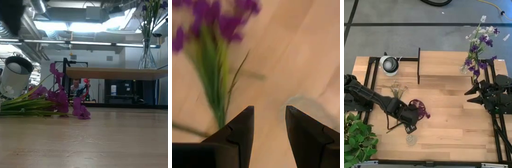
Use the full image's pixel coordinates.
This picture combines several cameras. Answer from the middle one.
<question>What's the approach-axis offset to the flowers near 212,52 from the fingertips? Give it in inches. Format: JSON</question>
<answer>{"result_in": 5.1}</answer>
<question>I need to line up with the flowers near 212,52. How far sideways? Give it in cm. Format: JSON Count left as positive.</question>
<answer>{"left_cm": 6.8}</answer>
